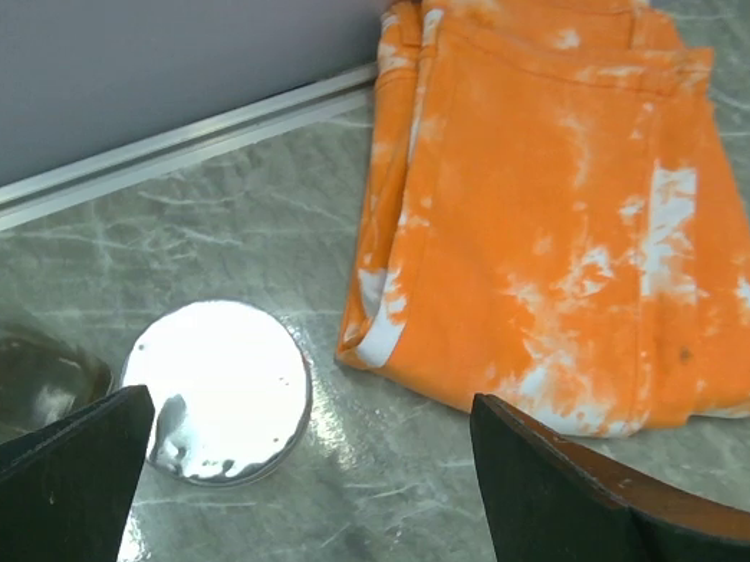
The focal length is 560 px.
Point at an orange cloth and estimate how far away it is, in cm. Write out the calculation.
Pixel: (556, 262)
Opposite edges: (364, 212), (744, 212)
Span in the image = 744 - 364 = 380 px
Physical span ~ 22.4 cm
Depth = focal length * physical span / span in the image = 560 * 22.4 / 380 = 33.0 cm
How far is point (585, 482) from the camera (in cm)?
8.7
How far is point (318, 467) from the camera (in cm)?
31.0
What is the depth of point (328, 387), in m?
0.321
